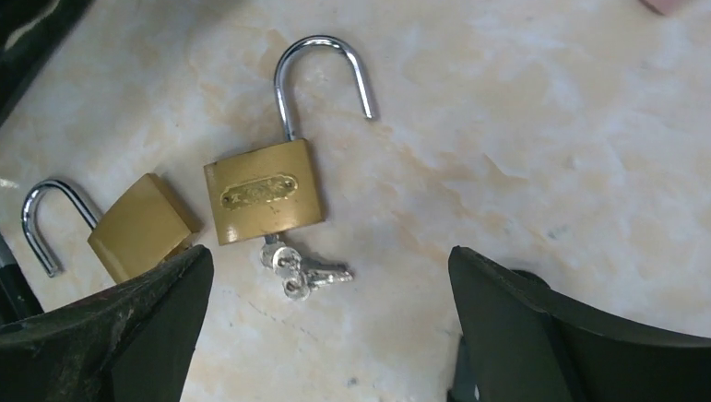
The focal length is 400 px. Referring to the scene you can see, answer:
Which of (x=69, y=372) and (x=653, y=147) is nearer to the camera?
(x=69, y=372)

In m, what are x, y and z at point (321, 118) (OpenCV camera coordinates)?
(-0.021, -0.050, 0.241)

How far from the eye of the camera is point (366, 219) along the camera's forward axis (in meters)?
0.236

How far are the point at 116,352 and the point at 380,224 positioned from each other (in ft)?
0.546

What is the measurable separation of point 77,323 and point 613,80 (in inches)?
9.93

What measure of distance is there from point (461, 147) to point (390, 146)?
4.0 cm

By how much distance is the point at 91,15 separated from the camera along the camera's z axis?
270 mm

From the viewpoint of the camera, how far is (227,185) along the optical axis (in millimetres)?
234

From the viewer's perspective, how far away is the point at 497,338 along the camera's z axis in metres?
0.107

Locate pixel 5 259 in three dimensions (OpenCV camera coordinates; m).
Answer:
(-0.256, 0.043, 0.282)

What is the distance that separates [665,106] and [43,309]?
0.411 m

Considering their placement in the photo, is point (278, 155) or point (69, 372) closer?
point (69, 372)

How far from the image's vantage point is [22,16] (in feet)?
0.864

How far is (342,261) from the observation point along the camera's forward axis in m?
0.239

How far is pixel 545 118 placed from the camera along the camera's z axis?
0.220m

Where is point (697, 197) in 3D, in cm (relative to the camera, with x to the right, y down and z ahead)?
(17.5, -0.2, 20.7)

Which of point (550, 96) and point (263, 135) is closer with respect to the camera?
point (550, 96)

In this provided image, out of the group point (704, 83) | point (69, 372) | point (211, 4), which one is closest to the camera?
point (69, 372)

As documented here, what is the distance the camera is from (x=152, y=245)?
240 millimetres

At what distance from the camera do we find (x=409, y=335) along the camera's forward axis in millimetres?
231

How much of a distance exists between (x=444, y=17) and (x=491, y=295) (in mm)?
177

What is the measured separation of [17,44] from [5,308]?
0.186m

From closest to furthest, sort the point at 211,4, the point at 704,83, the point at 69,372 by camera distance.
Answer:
1. the point at 69,372
2. the point at 704,83
3. the point at 211,4
